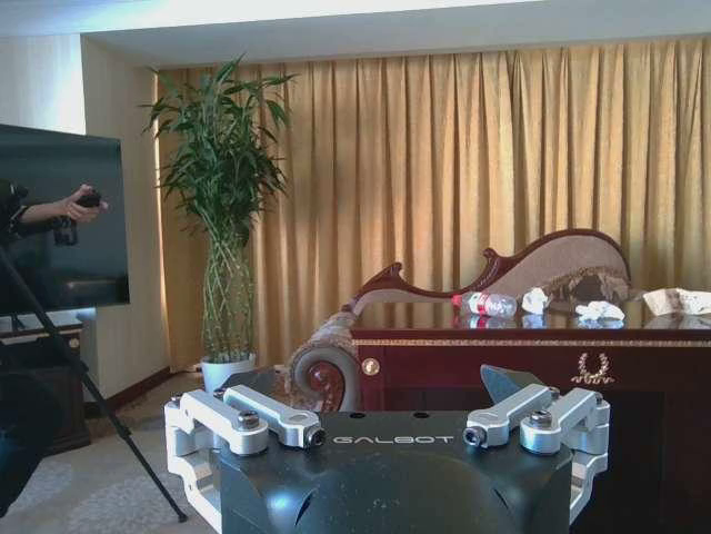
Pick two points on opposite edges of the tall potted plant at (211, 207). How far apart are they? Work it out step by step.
Real size ≈ 140.8 cm
Edges: (203, 311), (224, 65)
Size in the image = √((224 - 203)² + (311 - 65)²) = 247 px
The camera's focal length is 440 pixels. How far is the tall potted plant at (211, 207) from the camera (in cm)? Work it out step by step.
Depth = focal length × real size / size in the image = 440 × 140.8 / 247 = 250.8 cm
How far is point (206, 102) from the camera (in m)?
2.48
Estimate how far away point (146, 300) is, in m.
3.16
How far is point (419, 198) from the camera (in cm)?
318.9
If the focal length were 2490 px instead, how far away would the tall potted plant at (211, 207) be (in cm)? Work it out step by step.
Depth = focal length × real size / size in the image = 2490 × 140.8 / 247 = 1419.4 cm
